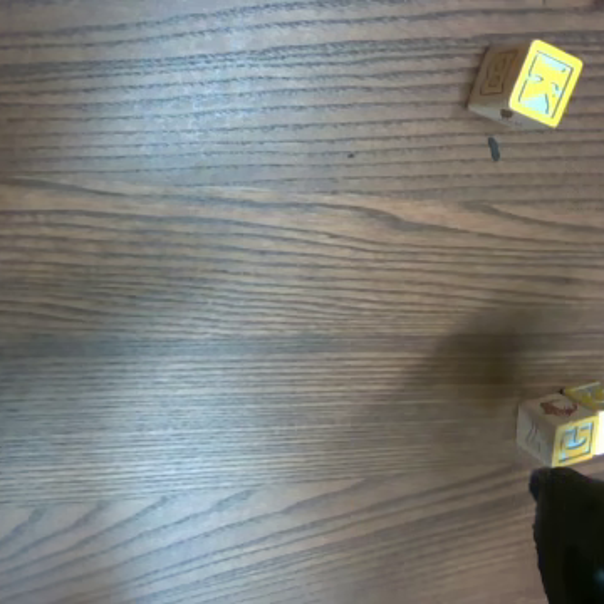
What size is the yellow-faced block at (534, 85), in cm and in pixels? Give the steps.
Real span ~ 4.1 cm
Opposite edges: (480, 67), (569, 98)
Span in pixels = sqrt((569 - 480)**2 + (98 - 67)**2) = 94 px
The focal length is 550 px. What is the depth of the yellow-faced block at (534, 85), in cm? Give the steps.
Distance from the camera = focal length * real span / span in pixels = 550 * 4.1 / 94 = 24.0 cm
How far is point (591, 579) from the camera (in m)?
0.08
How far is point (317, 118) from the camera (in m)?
0.25
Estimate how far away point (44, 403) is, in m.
0.26
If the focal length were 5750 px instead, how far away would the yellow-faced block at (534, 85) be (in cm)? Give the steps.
Distance from the camera = focal length * real span / span in pixels = 5750 * 4.1 / 94 = 250.8 cm
